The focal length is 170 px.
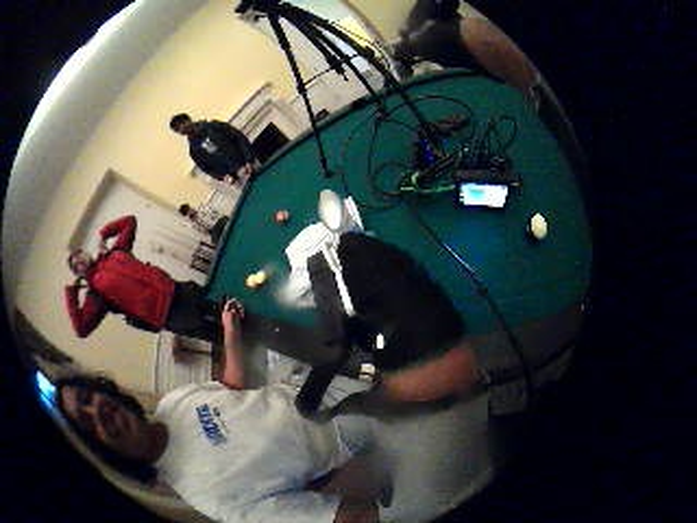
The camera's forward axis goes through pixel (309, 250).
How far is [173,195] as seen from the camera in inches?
88.49

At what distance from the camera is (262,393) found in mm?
423

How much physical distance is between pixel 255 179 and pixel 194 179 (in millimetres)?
1720

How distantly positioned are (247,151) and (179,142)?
180.2cm

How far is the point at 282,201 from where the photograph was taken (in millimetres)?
892

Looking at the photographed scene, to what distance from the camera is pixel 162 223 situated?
224.5 cm

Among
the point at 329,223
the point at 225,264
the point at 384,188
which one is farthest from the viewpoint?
the point at 225,264

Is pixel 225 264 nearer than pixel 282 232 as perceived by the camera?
No

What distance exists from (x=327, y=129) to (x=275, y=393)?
1.360 metres

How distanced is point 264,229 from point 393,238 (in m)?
0.658

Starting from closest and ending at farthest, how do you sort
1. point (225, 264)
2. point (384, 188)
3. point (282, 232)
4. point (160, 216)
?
1. point (384, 188)
2. point (282, 232)
3. point (225, 264)
4. point (160, 216)

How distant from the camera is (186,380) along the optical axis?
1.525 meters

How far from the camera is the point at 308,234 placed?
54.2 centimetres

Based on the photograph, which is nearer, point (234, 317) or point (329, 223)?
point (329, 223)

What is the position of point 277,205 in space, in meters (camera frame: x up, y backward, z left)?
(0.243, -0.904, 0.171)

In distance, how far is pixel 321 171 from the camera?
0.766 m

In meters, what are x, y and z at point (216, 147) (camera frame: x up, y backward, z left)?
(0.931, -1.247, 0.831)

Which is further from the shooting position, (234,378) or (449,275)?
(234,378)

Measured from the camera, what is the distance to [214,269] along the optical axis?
3.652 ft

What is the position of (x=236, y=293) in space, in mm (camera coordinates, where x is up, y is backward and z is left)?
(-223, -811, 373)

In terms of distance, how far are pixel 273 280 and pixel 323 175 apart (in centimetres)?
51.4

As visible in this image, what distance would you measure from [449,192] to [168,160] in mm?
3355

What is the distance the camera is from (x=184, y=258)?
2.432 meters
